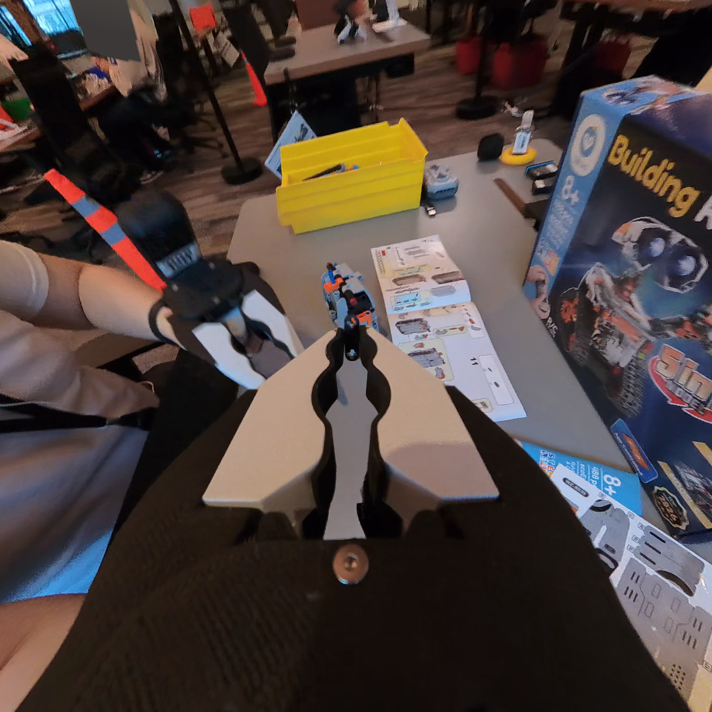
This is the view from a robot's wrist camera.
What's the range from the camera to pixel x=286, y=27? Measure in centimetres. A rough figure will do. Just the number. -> 239
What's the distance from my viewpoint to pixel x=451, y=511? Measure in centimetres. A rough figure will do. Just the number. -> 6
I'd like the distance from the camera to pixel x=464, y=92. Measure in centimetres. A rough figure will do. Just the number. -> 316
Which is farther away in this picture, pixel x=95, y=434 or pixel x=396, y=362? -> pixel x=95, y=434
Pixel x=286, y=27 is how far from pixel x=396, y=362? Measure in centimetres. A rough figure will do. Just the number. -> 352
